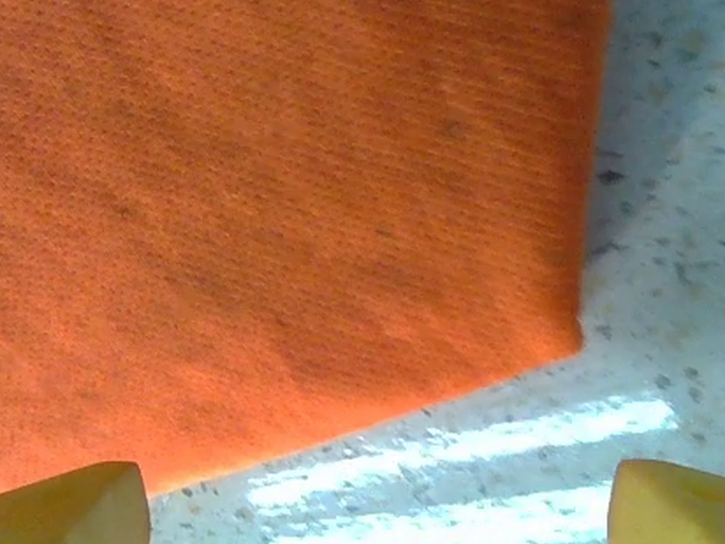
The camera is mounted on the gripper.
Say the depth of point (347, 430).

12.1cm

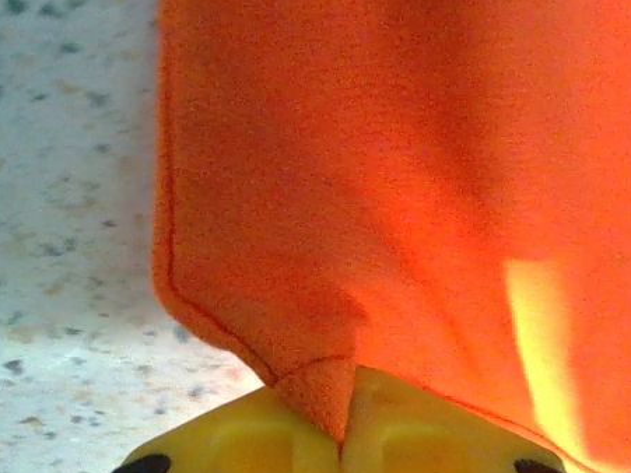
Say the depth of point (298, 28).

8.5cm

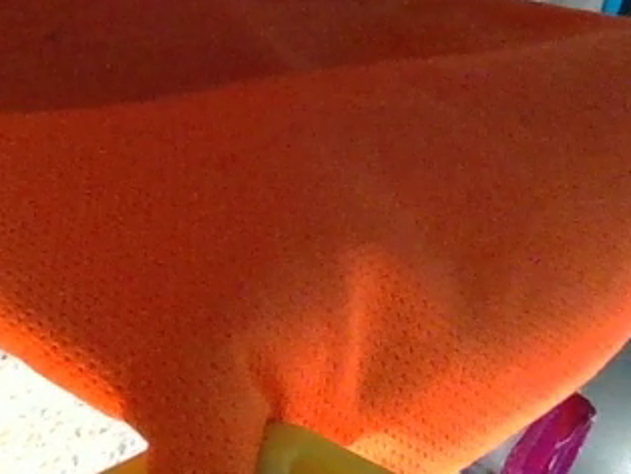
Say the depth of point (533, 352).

12.6cm

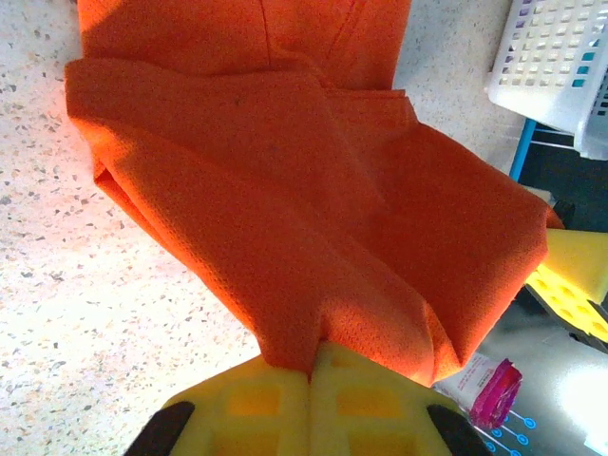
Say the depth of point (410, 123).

24.8cm

